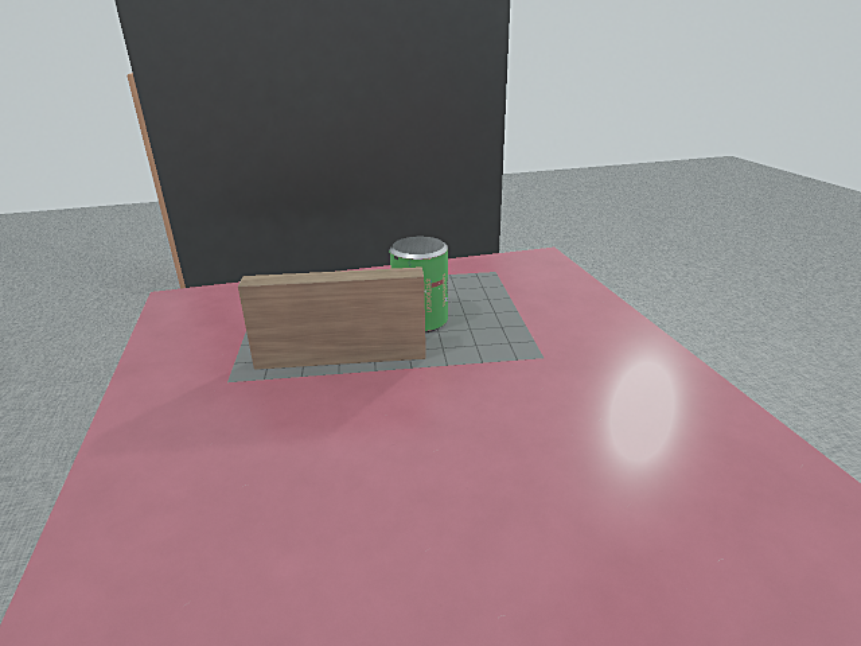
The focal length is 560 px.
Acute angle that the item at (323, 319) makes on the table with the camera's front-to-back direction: 85 deg
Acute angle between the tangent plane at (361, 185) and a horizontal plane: 90 deg
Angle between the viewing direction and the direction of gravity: 62 deg
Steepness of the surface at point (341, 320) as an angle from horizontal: 90 deg
